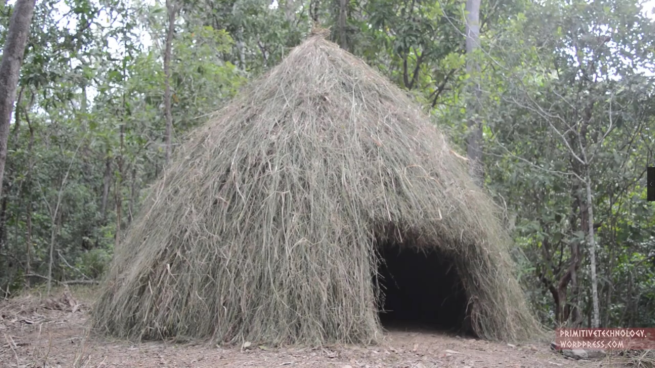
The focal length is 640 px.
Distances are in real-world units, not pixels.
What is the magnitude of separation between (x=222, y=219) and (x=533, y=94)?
455cm

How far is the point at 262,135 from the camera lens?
7.21 metres

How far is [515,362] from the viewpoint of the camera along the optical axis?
582cm

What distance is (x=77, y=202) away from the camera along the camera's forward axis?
50.6 ft

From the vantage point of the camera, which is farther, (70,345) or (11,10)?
(11,10)

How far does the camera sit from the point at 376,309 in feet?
21.7

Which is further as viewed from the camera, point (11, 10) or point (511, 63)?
point (11, 10)

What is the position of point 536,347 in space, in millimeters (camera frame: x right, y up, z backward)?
(2211, -1731, -6730)

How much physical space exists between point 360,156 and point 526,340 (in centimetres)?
280

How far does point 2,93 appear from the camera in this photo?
5621 millimetres

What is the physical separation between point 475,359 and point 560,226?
4.02 metres

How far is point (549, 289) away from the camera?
10133mm

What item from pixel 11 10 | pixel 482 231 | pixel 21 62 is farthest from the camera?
pixel 11 10

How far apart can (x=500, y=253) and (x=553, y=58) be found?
2.91m

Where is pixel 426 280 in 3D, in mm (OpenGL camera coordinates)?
(1435, -1410, -9242)

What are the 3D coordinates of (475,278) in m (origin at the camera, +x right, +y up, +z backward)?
(1.66, -1.06, -7.14)

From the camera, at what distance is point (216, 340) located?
6090mm

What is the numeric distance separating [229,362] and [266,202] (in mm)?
1764

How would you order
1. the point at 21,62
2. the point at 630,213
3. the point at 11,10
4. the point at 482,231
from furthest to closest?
the point at 11,10, the point at 630,213, the point at 482,231, the point at 21,62

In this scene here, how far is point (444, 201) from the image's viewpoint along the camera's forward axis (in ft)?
22.6

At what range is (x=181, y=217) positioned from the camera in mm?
6895

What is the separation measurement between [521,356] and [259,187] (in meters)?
3.12
